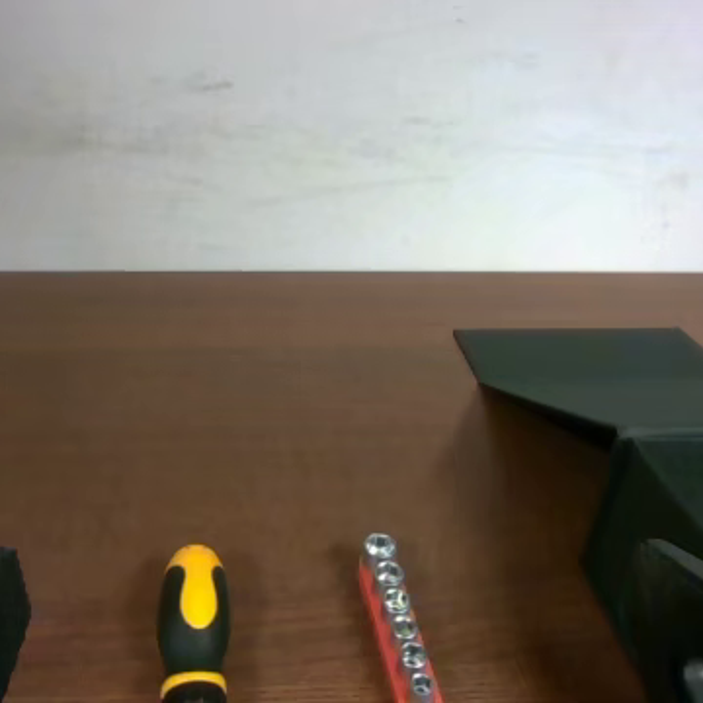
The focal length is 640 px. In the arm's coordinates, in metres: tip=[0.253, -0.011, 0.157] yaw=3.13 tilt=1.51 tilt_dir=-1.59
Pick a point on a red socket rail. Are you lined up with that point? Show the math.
Red socket rail: at (397, 621)
Where the gripper would land, going straight down: below the picture
Gap right in the picture ≈ 0.035 m
Gap up in the picture ≈ 0.108 m
Picture right, in the arm's axes = (cos(yaw), sin(yaw)) = (cos(3.13), sin(3.13)) = (-1.000, 0.012)
Picture up, in the arm's axes = (-sin(yaw), cos(yaw)) = (-0.012, -1.000)
Move = gap right × picture right + gap up × picture up = 0.035 × (-1.000, 0.012) + 0.108 × (-0.012, -1.000) = (-0.036, -0.108) m
Target = tip + move = (0.253, -0.011) + (-0.036, -0.108) = (0.217, -0.119) m
Length of the move = √((-0.036)² + (-0.108)²) = 0.114 m
Lined up (within 0.02 m)? 0.114 ≥ 0.02, so no
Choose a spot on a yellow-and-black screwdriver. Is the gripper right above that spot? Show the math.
Yellow-and-black screwdriver: at (192, 621)
Where the gripper would land, going straight down: below the picture
Gap right in the picture ≈ -0.049 m
Gap up in the picture ≈ 0.101 m
Picture right, in the arm's axes = (cos(yaw), sin(yaw)) = (cos(3.13), sin(3.13)) = (-1.000, 0.012)
Picture up, in the arm's axes = (-sin(yaw), cos(yaw)) = (-0.012, -1.000)
Move = gap right × picture right + gap up × picture up = -0.049 × (-1.000, 0.012) + 0.101 × (-0.012, -1.000) = (0.048, -0.102) m
Target = tip + move = (0.253, -0.011) + (0.048, -0.102) = (0.301, -0.113) m
Length of the move = √(0.048² + (-0.102)²) = 0.113 m
Lined up (within 0.02 m)? 0.113 ≥ 0.02, so no
